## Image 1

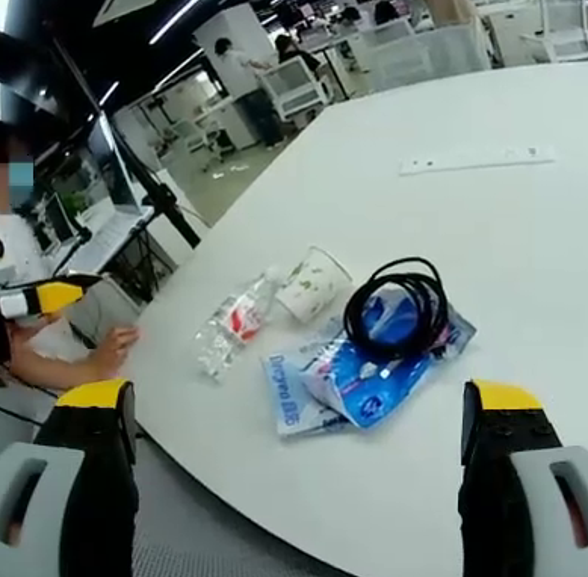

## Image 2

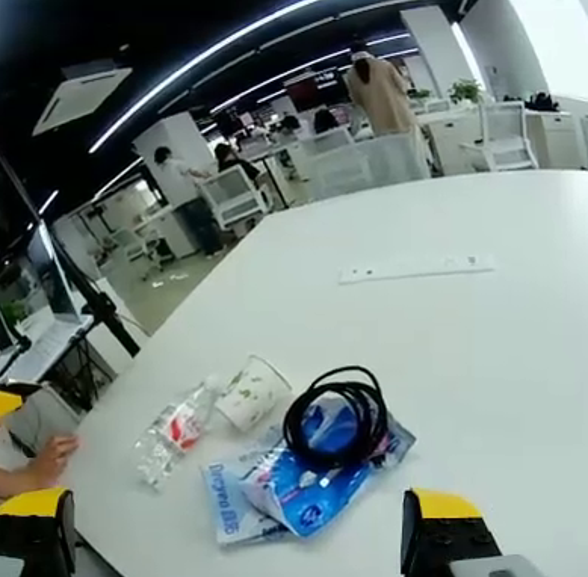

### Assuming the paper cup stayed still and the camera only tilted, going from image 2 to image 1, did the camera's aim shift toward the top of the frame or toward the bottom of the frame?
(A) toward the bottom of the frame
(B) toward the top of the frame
A

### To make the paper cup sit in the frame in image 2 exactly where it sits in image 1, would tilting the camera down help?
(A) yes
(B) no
A

